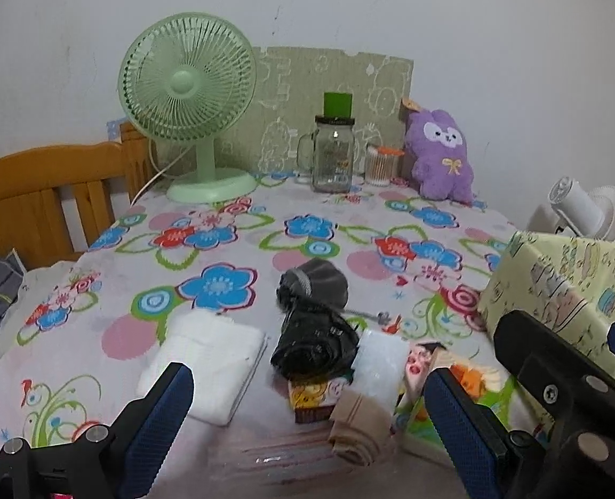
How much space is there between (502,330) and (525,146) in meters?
0.871

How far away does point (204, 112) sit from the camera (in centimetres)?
45.1

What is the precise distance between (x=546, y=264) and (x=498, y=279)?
0.063m

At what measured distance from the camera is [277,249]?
40.7cm

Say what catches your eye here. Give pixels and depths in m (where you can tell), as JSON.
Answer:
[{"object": "purple plush", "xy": [442, 156], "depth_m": 0.599}, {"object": "beige folded cloth", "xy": [360, 431], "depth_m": 0.146}, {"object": "glass jar", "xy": [333, 156]}, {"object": "green fan", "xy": [192, 97], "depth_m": 0.428}, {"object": "black rolled cloth", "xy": [314, 351], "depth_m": 0.182}, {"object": "folded white cloth", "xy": [208, 364], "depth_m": 0.211}]

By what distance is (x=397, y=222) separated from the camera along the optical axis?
50.2 cm

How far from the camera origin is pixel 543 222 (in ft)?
2.715

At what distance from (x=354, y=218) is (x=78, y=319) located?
1.325ft

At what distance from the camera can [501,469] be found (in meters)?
0.057

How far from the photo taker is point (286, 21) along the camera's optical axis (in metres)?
0.570

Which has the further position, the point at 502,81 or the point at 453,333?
the point at 502,81

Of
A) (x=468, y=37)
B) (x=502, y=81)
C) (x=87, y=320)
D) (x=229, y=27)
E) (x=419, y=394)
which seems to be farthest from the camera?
(x=502, y=81)

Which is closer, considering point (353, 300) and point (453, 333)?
point (453, 333)

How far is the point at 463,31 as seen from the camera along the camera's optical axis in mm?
580

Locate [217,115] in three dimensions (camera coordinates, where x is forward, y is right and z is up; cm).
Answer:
(46.7, -13.7, 20.9)

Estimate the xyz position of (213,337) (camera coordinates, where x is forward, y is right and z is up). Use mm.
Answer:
(232, -70, -65)

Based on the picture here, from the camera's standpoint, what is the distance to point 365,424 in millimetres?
151

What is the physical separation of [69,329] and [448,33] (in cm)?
86.7
